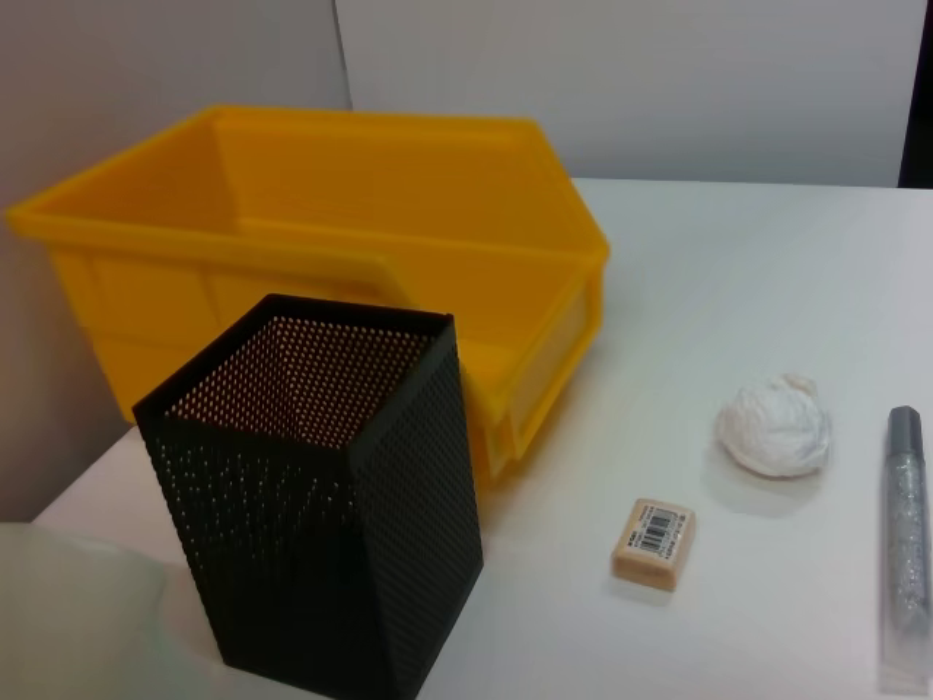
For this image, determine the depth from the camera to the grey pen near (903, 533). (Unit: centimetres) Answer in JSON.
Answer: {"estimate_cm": 31.4}
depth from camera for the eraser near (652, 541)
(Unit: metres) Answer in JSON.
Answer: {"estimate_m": 0.319}
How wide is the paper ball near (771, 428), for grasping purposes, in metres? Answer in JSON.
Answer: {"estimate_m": 0.039}
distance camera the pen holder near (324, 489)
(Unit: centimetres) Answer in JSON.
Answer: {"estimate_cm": 23.7}
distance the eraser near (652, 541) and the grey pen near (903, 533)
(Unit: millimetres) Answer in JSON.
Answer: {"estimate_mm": 87}
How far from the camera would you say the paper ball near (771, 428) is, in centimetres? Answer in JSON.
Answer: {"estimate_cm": 34.3}
